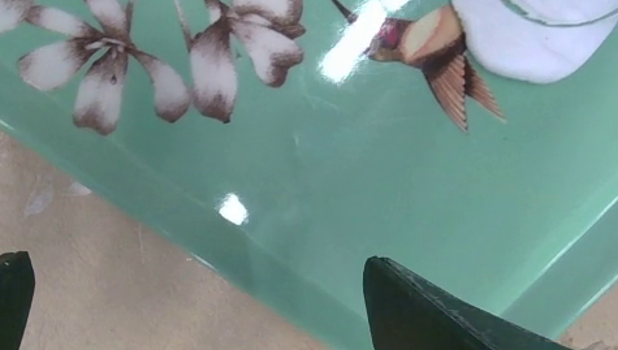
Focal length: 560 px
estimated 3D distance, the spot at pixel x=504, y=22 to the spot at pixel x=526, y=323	12.5 centimeters.
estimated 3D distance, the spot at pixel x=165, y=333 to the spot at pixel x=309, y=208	7.1 centimeters.
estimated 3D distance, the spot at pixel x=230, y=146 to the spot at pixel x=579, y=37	12.3 centimeters.
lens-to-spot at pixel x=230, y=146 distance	18.2 centimeters.
